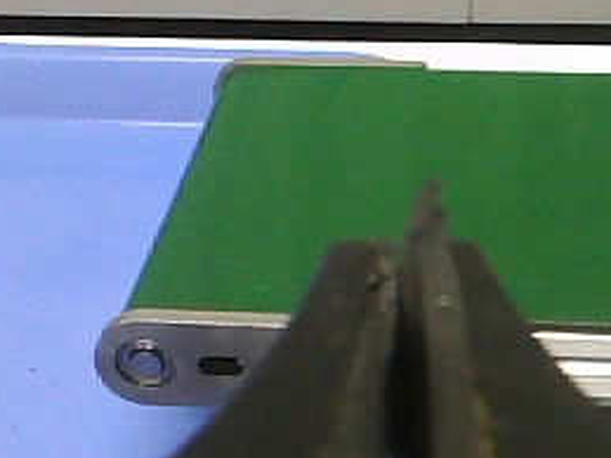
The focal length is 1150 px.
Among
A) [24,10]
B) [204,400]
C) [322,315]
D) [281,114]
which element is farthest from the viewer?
[24,10]

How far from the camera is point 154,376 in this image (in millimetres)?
317

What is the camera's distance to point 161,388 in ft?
1.044

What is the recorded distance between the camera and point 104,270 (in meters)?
0.445

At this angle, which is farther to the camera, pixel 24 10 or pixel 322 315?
pixel 24 10

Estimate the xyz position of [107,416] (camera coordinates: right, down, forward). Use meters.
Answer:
(-0.061, 0.057, 0.381)

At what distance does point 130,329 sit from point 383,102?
14.0cm

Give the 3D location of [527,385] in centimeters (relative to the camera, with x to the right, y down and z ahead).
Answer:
(1.7, 1.2, 8.8)

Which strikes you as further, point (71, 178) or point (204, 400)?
point (71, 178)

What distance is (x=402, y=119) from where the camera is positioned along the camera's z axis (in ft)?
1.311

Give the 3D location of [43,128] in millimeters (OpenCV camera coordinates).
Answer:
(-119, -46, 540)

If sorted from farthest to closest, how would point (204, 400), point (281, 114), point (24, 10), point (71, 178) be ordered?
point (24, 10)
point (71, 178)
point (281, 114)
point (204, 400)

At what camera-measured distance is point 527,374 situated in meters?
0.090

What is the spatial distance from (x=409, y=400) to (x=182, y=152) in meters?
0.416

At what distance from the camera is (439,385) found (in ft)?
0.298

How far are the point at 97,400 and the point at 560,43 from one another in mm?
342

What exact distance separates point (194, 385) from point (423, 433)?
227 mm

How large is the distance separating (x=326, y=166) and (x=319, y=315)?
276mm

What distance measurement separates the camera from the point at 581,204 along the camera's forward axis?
35.0 centimetres

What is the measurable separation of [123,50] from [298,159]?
186 mm

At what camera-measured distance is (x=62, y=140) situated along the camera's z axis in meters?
0.528

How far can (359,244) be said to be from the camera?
0.118 metres

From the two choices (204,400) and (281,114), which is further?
(281,114)
